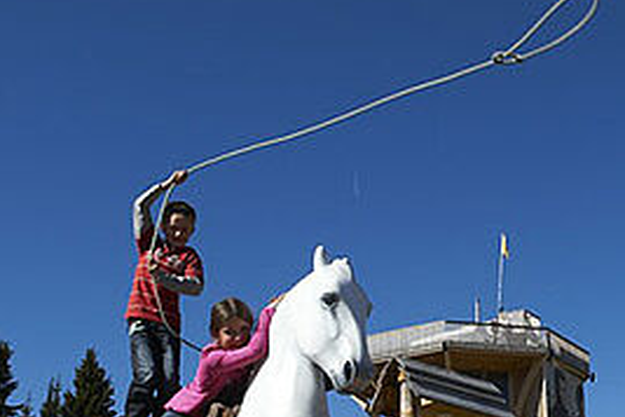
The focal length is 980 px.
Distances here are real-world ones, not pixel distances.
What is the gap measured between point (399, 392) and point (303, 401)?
251 inches

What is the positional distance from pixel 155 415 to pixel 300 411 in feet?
5.92

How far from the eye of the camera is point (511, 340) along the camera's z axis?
31.2 m

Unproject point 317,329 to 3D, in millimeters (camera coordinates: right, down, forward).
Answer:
(25, 577, 4693)

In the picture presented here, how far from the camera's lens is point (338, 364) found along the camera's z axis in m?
4.54

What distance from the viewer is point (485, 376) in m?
31.9

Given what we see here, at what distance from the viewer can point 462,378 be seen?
11233 mm

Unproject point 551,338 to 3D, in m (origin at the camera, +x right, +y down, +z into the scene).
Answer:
(7.99, 4.33, 32.01)

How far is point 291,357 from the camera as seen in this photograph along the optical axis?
15.8 ft

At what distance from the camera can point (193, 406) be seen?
5.19 m

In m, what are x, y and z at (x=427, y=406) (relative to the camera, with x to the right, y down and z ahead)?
(1.25, 2.17, 10.57)

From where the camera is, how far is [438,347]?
3093cm

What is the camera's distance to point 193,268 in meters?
6.07

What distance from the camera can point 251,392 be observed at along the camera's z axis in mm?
4888
